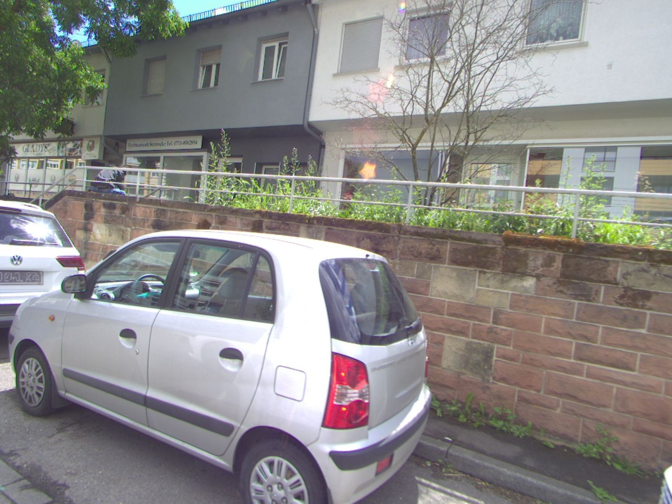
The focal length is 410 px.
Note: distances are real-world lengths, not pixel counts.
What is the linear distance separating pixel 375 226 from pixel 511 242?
132 centimetres

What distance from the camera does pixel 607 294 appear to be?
11.1ft

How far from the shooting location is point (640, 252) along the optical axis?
3.28 m

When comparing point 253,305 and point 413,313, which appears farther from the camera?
point 253,305

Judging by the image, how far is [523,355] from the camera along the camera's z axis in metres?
3.66

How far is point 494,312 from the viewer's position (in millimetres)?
3811

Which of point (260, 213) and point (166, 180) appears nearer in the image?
point (260, 213)

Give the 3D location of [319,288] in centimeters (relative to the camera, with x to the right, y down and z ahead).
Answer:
(-9, 19, 218)

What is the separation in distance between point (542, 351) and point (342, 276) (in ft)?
7.59

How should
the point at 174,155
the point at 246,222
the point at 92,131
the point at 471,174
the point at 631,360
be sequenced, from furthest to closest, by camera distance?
the point at 92,131 > the point at 174,155 > the point at 246,222 > the point at 471,174 > the point at 631,360

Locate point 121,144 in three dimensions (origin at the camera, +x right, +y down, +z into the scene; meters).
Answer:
(-8.31, -4.00, 15.96)

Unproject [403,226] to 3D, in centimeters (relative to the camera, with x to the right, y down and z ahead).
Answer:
(68, -25, 423)

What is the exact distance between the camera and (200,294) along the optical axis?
3956 millimetres

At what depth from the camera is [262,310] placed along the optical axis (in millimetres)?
3850

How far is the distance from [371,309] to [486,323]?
1.37 meters

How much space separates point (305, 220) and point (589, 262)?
2815 millimetres

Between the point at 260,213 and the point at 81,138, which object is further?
the point at 81,138

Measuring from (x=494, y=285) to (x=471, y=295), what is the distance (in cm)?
22

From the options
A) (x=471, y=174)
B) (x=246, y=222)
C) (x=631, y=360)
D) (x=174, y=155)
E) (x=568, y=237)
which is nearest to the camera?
(x=631, y=360)

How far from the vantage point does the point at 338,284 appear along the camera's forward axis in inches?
84.9

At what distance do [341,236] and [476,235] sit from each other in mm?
1440

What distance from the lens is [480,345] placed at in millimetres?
3833

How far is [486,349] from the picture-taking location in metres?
3.80
